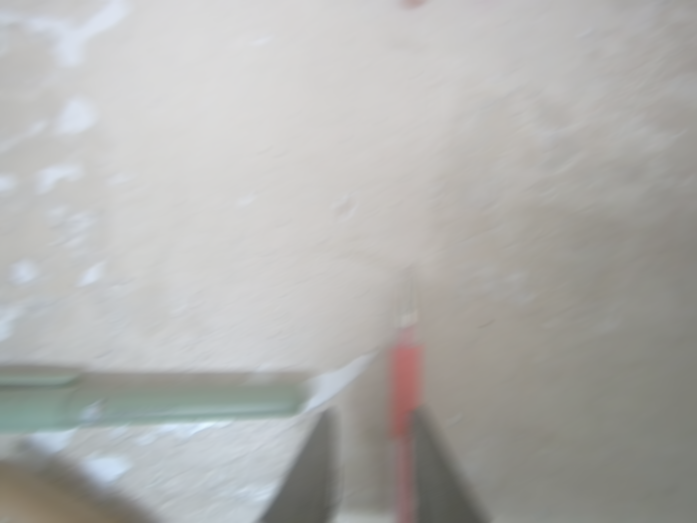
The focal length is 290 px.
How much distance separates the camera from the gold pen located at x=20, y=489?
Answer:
The distance between the lens and the gold pen located at x=20, y=489 is 10.8 cm.
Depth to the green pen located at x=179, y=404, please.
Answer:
The camera sees the green pen located at x=179, y=404 at a depth of 10.6 cm.
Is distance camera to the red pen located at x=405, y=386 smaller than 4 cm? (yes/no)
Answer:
No
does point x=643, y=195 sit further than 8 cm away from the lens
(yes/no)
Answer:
Yes
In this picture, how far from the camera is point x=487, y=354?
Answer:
Seen from the camera, point x=487, y=354 lies at a depth of 10.6 cm.
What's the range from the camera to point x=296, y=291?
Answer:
The camera sees point x=296, y=291 at a depth of 11.3 cm.
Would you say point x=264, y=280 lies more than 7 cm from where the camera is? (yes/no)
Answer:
Yes
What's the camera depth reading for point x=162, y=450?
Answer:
The camera sees point x=162, y=450 at a depth of 11.5 cm.
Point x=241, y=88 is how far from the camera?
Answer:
The photo places point x=241, y=88 at a depth of 11.8 cm.
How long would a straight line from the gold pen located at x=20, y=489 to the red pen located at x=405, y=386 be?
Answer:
Straight-line distance, the gold pen located at x=20, y=489 to the red pen located at x=405, y=386: 13.4 cm.
